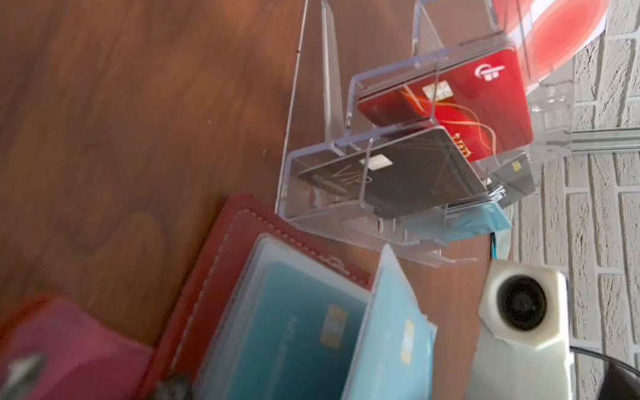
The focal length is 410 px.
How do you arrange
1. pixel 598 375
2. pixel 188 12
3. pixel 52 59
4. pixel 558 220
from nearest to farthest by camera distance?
1. pixel 52 59
2. pixel 188 12
3. pixel 598 375
4. pixel 558 220

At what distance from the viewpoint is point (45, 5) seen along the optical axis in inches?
3.52

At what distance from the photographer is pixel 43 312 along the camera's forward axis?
0.303ft

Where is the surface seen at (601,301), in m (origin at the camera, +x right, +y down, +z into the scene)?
(0.507, 0.174, 0.680)

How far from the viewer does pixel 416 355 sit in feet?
0.408

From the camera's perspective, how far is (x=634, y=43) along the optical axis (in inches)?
20.73

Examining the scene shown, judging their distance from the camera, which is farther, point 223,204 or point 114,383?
point 223,204

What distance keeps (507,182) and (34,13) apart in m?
0.228

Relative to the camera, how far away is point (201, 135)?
121mm

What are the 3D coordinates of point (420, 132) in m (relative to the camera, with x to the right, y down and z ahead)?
(0.033, -0.020, 0.128)

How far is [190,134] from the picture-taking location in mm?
118

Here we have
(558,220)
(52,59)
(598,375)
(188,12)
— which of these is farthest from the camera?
(558,220)

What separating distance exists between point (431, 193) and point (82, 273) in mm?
133

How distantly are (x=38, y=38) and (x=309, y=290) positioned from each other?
93 millimetres

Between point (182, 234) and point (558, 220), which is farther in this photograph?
point (558, 220)

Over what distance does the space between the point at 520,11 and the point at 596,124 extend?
760mm

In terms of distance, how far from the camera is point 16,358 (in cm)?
8.9

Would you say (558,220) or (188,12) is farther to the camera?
(558,220)

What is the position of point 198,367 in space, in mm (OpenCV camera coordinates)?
(-29, 39, 118)

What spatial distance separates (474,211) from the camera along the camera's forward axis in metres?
0.225

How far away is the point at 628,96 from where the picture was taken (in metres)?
0.637

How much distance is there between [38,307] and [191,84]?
0.189 feet
